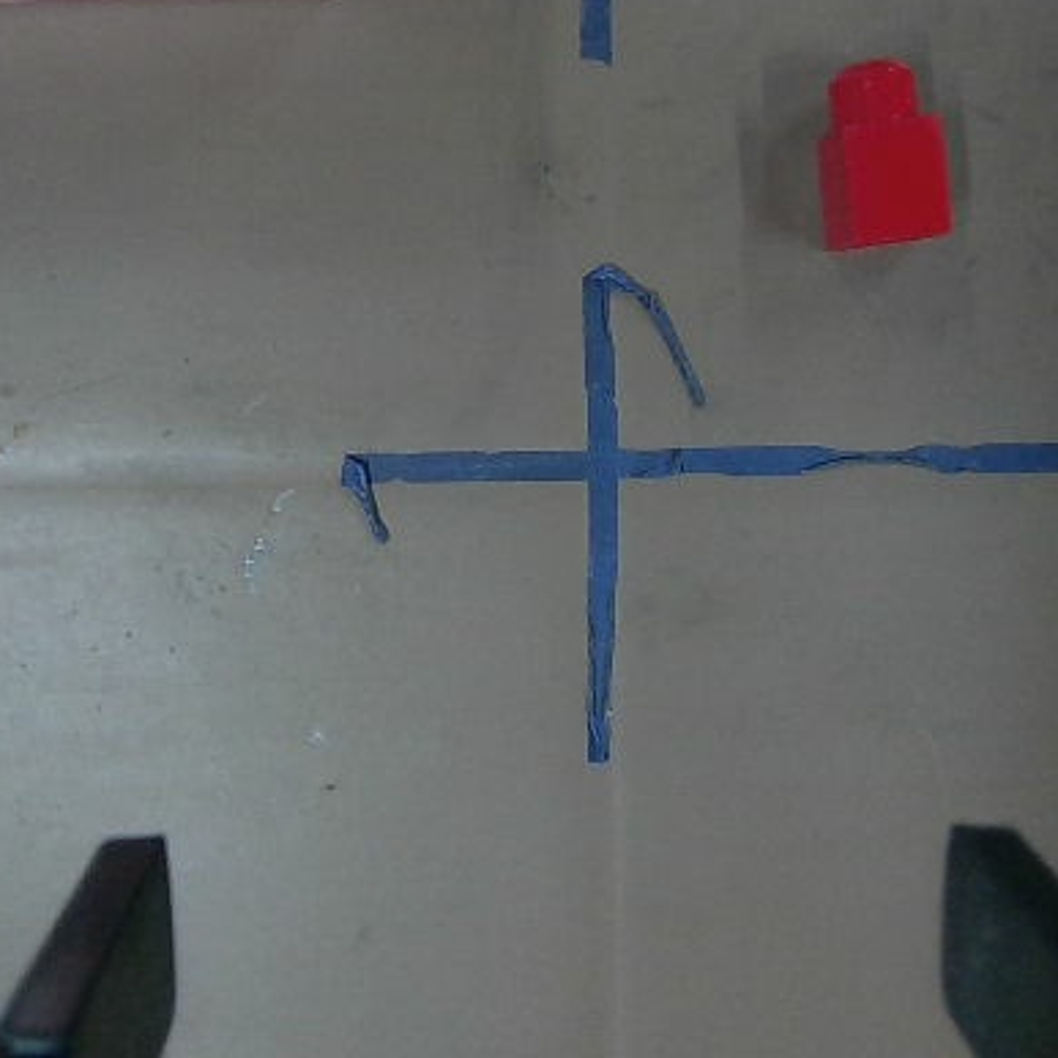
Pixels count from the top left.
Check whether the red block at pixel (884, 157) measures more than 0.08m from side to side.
no

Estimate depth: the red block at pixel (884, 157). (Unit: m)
Estimated at 0.393m.

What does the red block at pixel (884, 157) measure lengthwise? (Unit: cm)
Probably 5.8cm.

